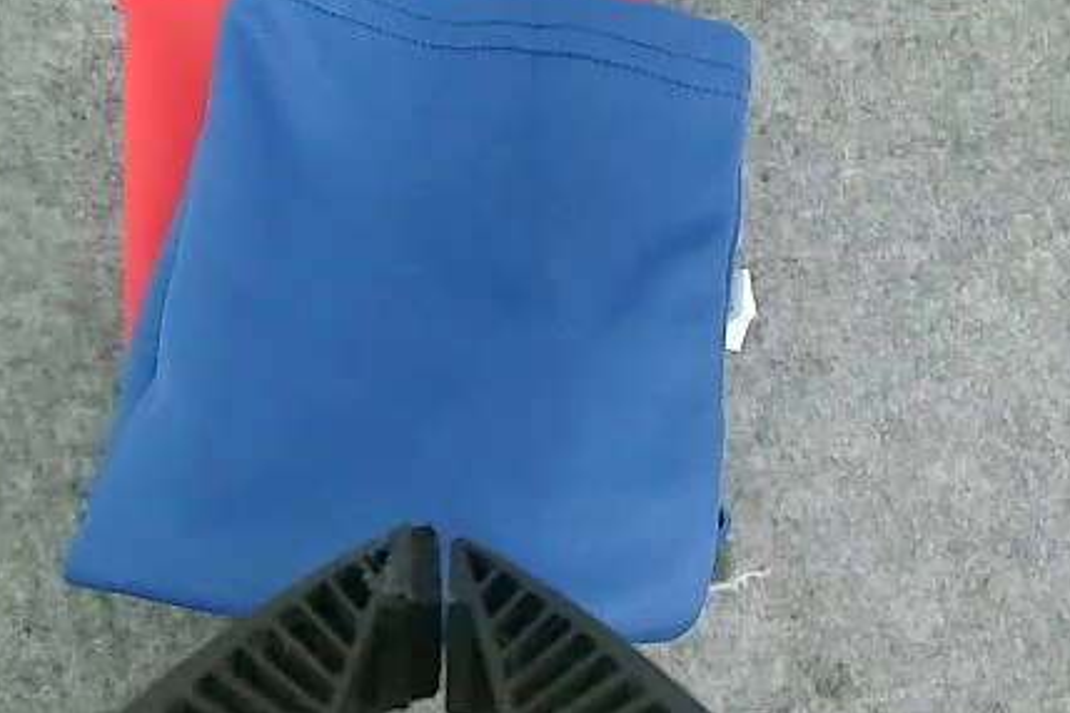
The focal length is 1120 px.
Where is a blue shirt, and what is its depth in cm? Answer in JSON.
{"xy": [445, 258], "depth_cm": 27.3}
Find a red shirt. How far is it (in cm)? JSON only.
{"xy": [170, 58], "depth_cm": 29.7}
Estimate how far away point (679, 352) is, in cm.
27.4
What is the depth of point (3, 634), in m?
0.294
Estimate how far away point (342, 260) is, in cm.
26.9
